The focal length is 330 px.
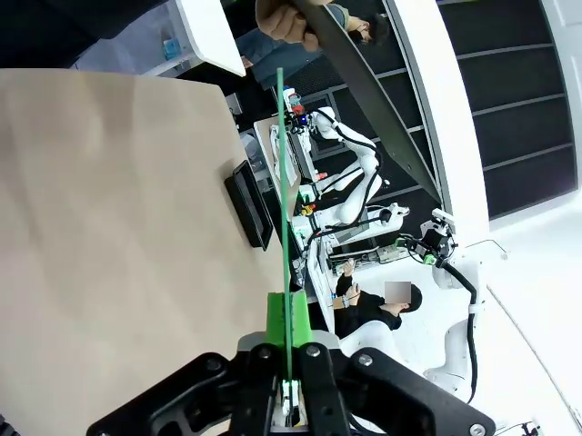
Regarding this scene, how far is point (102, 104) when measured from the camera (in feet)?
1.082

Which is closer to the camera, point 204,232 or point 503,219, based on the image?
point 204,232

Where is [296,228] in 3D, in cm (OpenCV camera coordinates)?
(4.0, 3.4, 201.9)

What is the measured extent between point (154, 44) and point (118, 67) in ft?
2.215

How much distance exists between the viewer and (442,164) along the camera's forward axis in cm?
398.2

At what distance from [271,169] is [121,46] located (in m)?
1.303

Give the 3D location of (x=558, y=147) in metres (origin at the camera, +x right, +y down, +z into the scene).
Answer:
(3.884, -1.090, 3.558)

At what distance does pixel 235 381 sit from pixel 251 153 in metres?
2.140

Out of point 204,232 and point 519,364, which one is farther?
point 519,364

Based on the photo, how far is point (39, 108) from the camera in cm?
23.1

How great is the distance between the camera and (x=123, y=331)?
0.279 metres

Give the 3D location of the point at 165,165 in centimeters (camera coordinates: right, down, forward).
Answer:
(-18.2, -8.3, 45.0)

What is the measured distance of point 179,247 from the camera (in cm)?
43.0

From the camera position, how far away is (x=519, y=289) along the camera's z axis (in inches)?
129.52

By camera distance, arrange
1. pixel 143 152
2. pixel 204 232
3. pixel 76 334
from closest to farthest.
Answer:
pixel 76 334 → pixel 143 152 → pixel 204 232

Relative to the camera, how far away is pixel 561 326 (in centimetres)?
264.0

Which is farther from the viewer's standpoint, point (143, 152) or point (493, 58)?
point (493, 58)

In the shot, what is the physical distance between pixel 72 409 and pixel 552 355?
3909mm

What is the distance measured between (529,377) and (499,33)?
4066 millimetres

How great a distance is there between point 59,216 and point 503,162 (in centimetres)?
480.1

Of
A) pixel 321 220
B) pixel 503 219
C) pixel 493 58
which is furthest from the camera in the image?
pixel 503 219

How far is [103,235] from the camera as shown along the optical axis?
0.958ft

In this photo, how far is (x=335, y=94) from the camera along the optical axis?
445.5 centimetres
